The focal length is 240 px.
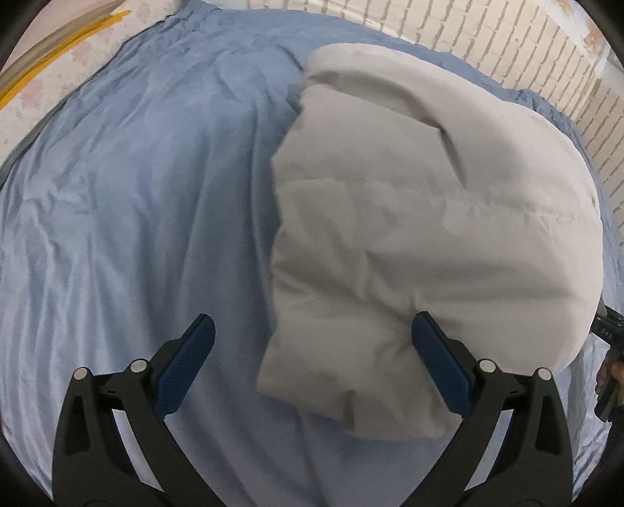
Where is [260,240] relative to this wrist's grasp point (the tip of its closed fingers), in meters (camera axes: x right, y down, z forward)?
(-0.029, -0.041, 0.003)

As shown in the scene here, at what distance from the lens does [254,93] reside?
206 mm

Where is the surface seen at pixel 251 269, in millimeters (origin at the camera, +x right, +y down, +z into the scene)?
(-33, 9, 125)

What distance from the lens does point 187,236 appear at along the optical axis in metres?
0.13

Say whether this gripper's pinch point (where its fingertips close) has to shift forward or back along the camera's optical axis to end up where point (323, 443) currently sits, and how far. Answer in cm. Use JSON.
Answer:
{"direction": "back", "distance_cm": 4.1}

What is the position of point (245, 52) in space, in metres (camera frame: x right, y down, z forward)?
(-0.107, -0.318, 0.268)

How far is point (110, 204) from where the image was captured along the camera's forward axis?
0.12 m

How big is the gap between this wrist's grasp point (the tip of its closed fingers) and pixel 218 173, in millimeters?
112

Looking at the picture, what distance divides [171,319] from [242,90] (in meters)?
0.23

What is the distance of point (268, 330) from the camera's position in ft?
0.37

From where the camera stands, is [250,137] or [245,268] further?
[250,137]

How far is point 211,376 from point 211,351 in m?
0.01

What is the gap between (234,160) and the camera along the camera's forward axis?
0.514 feet

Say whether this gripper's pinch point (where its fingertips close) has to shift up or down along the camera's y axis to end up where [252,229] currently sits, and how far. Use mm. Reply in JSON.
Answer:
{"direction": "up", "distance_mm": 48}

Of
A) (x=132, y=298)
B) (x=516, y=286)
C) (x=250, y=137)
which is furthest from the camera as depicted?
(x=250, y=137)

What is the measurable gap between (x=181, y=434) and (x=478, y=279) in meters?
0.16

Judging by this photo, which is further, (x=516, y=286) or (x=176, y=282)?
(x=176, y=282)

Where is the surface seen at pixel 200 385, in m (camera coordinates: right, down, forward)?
(-0.054, 0.064, 0.093)

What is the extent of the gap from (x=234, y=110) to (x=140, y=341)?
20.3 centimetres

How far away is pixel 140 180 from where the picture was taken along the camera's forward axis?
0.445 feet

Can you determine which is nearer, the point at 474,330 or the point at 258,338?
the point at 474,330

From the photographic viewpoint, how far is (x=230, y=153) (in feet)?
0.52

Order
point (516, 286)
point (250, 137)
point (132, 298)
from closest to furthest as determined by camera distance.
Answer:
point (516, 286) → point (132, 298) → point (250, 137)

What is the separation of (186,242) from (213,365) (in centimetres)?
7.0

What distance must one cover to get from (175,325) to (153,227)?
0.06 m

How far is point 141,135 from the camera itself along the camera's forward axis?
0.512 feet

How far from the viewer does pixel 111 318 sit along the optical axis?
0.306 ft
